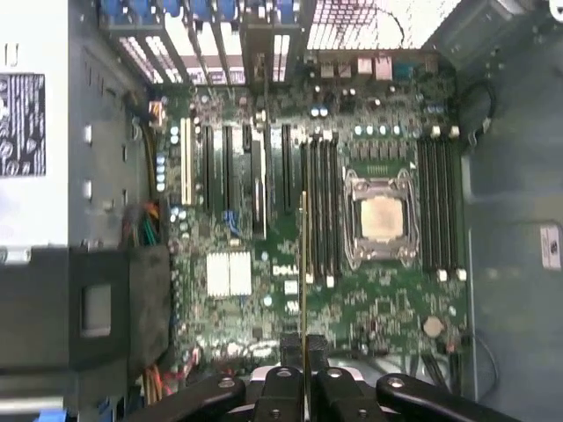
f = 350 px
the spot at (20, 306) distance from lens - 20.5 cm
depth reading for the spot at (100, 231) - 25.2 cm
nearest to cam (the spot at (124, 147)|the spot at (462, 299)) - The spot at (124, 147)
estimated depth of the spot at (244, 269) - 34.9 cm
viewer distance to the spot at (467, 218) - 36.5 cm
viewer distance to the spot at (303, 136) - 36.5 cm
